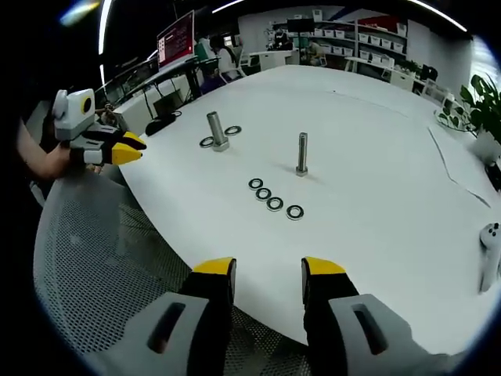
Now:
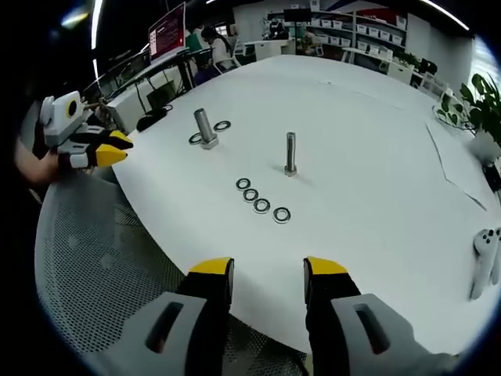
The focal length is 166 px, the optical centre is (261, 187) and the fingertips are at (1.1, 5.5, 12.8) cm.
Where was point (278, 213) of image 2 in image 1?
[291, 210]
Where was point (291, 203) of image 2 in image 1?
[303, 201]
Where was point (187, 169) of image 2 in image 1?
[198, 170]
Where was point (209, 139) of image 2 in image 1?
[221, 141]
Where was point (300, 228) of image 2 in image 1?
[313, 225]
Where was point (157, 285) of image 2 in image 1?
[163, 284]
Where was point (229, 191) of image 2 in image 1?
[240, 191]
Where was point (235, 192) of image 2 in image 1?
[247, 191]
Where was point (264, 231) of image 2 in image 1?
[275, 228]
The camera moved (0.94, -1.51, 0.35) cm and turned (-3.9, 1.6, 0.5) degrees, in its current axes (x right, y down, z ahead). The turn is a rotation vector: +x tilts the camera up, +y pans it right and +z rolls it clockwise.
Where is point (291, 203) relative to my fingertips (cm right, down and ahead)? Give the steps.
Match in image 1: (303, 201)
Lens distortion: small
Corrected for the turn = (303, 201) rotated by (3.9, -1.6, -0.5) degrees = (298, 189)
Disparity in y = 189 - 203 = -14 px
Pixels from centre = 189 - 187 = 2 px
Depth = (focal length * move down - pixels from centre * move ahead) / disparity = (166 * (-1.51) - 2 * 0.35) / (-14) = (-250.66 - 0.7) / (-14) = -251.36 / (-14) = 18.0 cm
Right of the camera = (x - centre x) * depth / focal length = (291 - 261) * 18.0 / 166 = 3.3 cm
Down from the camera = (y - centre y) * depth / focal length = (203 - 187) * 18.0 / 166 = 1.7 cm
From the fingertips = (right, down, depth) - fingertips = (3.3, 1.7, 18.0) - (1.1, 5.5, 12.8) = (2.2, -3.8, 5.2) cm
Between the fingers? no
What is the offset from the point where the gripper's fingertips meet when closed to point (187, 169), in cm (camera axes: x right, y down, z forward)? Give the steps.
Match in image 1: (198, 170)
Lens distortion: small
Corrected for the turn = (198, 170) rotated by (3.9, -1.6, -0.5) degrees = (192, 159)
Disparity in y = 159 - 169 = -10 px
Pixels from centre = 159 - 187 = -28 px
Depth = (focal length * move down - pixels from centre * move ahead) / disparity = (166 * (-1.51) - (-28) * 0.35) / (-10) = (-250.66 - (-9.8)) / (-10) = -240.86 / (-10) = 24.1 cm
Right of the camera ~ -11.7 cm
Down from the camera ~ -2.8 cm
From the fingertips = (right, down, depth) - fingertips = (-11.7, -2.8, 24.1) - (1.1, 5.5, 12.8) = (-12.8, -8.3, 11.3) cm
Between the fingers? no
